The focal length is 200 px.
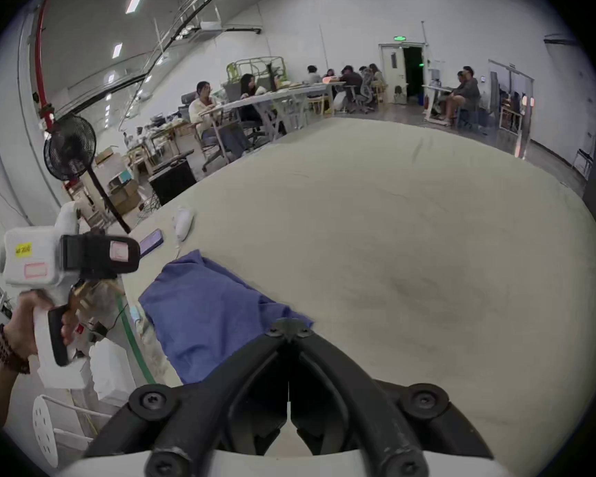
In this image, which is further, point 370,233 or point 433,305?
point 370,233

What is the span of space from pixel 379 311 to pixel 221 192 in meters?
0.561

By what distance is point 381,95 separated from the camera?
12.869 feet

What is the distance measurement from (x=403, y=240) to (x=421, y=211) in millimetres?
107

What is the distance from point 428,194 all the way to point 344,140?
0.507 meters

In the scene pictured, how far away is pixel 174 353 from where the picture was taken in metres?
0.202

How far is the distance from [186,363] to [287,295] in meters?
0.180

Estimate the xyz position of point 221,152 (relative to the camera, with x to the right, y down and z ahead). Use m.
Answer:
(-0.986, -1.116, 2.270)

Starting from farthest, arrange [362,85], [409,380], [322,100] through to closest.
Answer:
1. [322,100]
2. [362,85]
3. [409,380]

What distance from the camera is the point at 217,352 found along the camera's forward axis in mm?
203

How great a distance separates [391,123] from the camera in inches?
37.51

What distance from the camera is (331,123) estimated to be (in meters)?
1.078

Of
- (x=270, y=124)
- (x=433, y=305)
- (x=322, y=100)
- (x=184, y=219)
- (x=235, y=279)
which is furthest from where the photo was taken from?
(x=322, y=100)

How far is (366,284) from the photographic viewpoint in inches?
11.17

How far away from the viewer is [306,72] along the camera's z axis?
559.1 cm

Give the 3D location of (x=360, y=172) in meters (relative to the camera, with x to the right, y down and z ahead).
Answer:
(0.187, -0.193, 0.539)

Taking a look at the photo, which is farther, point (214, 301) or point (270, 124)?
point (270, 124)

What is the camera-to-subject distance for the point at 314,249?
353mm

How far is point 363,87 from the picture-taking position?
3273 millimetres

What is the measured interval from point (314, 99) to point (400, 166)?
181.00 inches

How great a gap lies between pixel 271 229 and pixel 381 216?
0.233 meters

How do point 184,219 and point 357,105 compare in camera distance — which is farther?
point 357,105

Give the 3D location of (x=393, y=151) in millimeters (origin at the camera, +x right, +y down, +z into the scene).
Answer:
(358, -318, 628)
